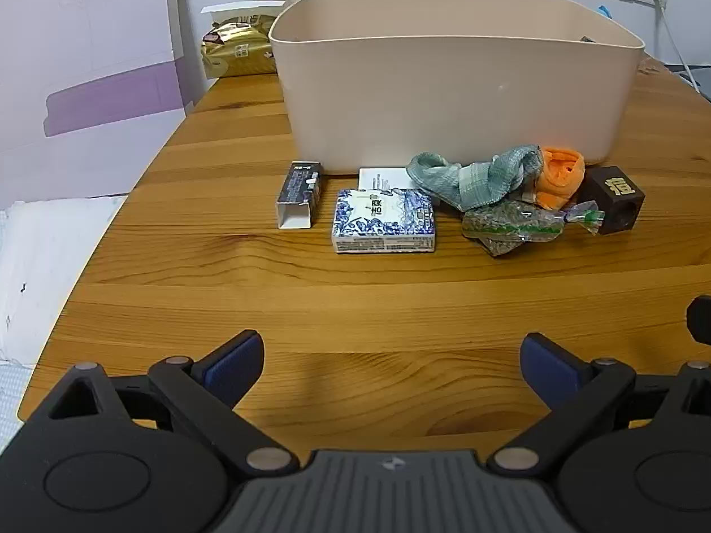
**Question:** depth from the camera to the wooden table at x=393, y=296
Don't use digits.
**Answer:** Twenty-five centimetres

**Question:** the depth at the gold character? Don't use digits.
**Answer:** Twenty-eight centimetres

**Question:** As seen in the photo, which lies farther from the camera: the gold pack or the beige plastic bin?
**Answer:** The gold pack

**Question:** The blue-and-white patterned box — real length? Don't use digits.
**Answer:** Seven centimetres

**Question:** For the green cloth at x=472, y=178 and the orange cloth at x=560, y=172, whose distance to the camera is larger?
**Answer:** The orange cloth

